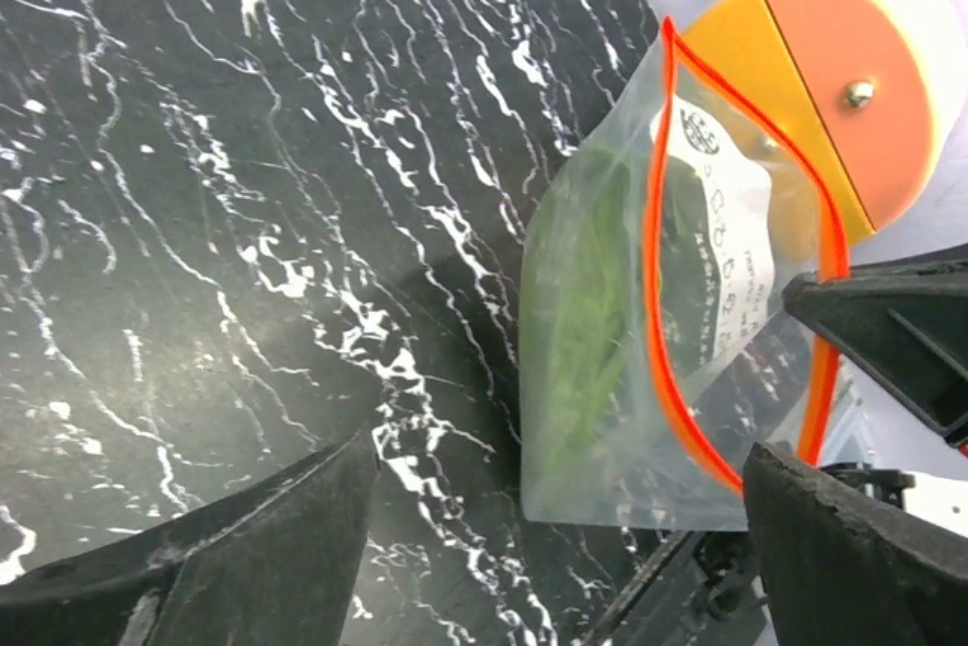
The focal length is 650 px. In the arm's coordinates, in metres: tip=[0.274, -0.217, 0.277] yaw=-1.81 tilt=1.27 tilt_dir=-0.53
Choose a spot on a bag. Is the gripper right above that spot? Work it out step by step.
Bag: pixel (631, 309)
Spot straight below the gripper: (217, 508)
Offset right in the image: about 0.085 m
Offset up in the image: about 0.072 m
Image right, in the arm's axes = (cos(yaw), sin(yaw)) = (cos(-1.81), sin(-1.81)) = (-0.237, -0.972)
Image up, in the arm's axes = (-sin(yaw), cos(yaw)) = (0.972, -0.237)
Move = offset right * image right + offset up * image up = 0.085 * (-0.237, -0.972) + 0.072 * (0.972, -0.237) = (0.050, -0.100) m
New position = tip + move = (0.274, -0.217) + (0.050, -0.100) = (0.324, -0.317) m
Length of the move = sqrt(0.050^2 + (-0.100)^2) = 0.112 m
Lined up (within 0.02 m)? 0.112 >= 0.02, so no
